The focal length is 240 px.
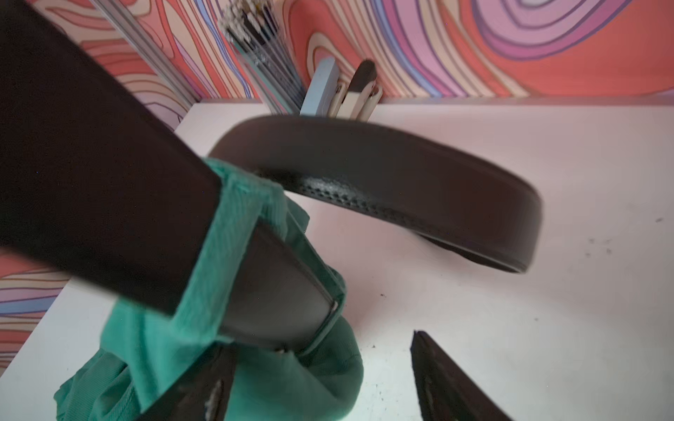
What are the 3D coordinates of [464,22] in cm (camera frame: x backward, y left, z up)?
(-32.2, -19.1, 23.9)

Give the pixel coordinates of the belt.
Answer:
[364,174]

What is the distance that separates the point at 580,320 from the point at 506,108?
10.46 inches

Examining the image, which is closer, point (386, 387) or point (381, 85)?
point (386, 387)

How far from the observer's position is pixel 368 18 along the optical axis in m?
0.363

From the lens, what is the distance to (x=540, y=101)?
33.5 centimetres

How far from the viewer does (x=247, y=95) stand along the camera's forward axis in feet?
1.965

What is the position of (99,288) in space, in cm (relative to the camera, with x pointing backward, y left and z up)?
(-4.3, 4.2, -1.4)

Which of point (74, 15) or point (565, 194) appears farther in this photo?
point (74, 15)

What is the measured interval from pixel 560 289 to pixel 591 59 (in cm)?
28.0

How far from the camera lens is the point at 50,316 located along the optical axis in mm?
457

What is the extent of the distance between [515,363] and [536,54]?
36.0cm

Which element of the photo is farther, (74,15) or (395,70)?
(74,15)

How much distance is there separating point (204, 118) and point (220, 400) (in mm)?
652

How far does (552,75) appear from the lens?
0.329 m

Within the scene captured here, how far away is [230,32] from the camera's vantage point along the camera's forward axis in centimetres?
32.5

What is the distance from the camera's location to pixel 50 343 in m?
0.425

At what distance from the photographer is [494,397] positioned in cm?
21.5
